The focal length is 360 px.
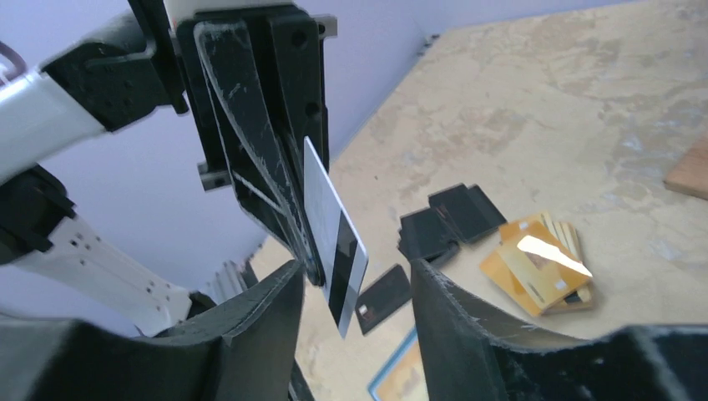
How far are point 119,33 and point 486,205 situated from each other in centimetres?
40.6

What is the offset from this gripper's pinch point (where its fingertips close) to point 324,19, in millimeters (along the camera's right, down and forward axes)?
(-17, -121, 36)

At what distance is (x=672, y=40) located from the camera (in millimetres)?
430

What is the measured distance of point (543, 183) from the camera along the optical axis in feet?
1.415

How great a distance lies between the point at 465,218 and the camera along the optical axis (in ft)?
1.517

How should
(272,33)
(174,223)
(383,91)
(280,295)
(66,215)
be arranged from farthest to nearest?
1. (383,91)
2. (174,223)
3. (66,215)
4. (272,33)
5. (280,295)

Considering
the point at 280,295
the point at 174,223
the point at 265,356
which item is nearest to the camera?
the point at 265,356

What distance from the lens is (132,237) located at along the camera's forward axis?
0.735m

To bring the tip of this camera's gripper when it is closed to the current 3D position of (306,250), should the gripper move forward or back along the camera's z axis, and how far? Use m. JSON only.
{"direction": "forward", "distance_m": 0.020}

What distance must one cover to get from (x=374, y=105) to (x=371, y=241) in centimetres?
46.2

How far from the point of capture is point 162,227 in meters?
0.757

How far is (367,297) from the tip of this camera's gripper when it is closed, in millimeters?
370

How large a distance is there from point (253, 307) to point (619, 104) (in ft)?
1.627

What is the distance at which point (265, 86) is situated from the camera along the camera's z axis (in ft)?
0.567

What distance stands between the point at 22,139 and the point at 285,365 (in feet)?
1.072

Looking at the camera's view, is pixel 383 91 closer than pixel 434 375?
No

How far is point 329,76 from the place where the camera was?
0.837 meters

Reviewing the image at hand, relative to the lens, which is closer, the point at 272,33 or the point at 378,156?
the point at 272,33

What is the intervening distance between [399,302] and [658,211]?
0.287 metres

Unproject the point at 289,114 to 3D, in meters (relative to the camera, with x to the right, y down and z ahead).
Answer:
(-0.034, -0.043, 0.171)

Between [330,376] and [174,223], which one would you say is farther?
[174,223]

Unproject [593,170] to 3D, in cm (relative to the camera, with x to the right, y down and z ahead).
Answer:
(25.7, -3.9, 39.8)

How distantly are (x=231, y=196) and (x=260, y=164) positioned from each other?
68.5 cm

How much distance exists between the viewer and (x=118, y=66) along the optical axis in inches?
8.98

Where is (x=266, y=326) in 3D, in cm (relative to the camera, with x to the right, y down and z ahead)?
(-2.1, 2.7, 8.2)

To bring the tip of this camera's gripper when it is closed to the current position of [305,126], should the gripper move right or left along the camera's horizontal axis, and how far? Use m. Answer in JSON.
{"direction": "left", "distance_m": 0.024}

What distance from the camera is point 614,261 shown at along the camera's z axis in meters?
0.331
